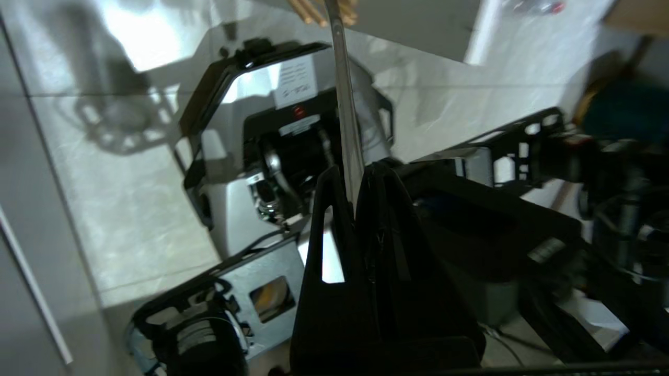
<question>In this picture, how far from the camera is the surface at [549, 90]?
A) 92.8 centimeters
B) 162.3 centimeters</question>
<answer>B</answer>
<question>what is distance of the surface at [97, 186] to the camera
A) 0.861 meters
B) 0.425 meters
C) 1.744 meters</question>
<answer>A</answer>
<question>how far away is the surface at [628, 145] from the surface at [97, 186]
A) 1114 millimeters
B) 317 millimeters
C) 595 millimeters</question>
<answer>A</answer>
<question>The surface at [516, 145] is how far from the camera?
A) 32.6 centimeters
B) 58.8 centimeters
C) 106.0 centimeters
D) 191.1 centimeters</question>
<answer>B</answer>
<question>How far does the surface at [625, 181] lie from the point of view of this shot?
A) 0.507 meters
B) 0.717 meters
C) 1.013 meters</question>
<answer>A</answer>
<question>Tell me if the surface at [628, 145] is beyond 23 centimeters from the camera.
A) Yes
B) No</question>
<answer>A</answer>
